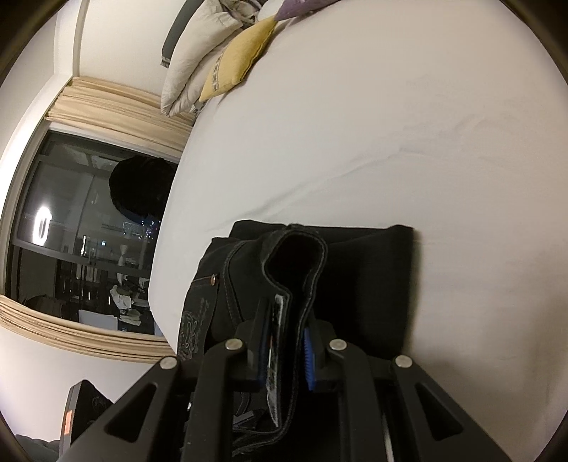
Please estimate how far the point at x=115, y=192 lies from the point at x=222, y=73. Measure in centimeters. Roughly is fine. Don't use digits. -> One hundred sixty-one centimetres.
How far does the camera sit from the point at x=406, y=249 (centimeters)? Roughly is fine. Don't use digits. -> Eleven centimetres.
the depth at the point at x=222, y=73 (centimeters)? Roughly is fine. Don't use digits. -> Sixty-one centimetres.
Say how much deeper the point at x=305, y=308 sits than the point at x=404, y=365. Measure in centimeters. Roughly is fine. Don't use digits. -> Four centimetres.
Work out how far the point at x=146, y=200 is from the camera's viewpoint. Measure in centimeters. Roughly is fine. Don't use digits. -> One hundred sixty-six centimetres.
Measure the point at x=146, y=200 to the point at x=305, y=308, straight line. Measure in centimeters. Roughly is fine. Don't use digits. -> Two hundred seven centimetres.
What distance is the point at x=115, y=192 from the camera at (centimeters)? Roughly is fine. Don't use digits. -> One hundred fifty centimetres.
Depth reading at the point at x=102, y=259 (centimeters)? Roughly is fine. Don't use digits. -> One hundred seventy-two centimetres.
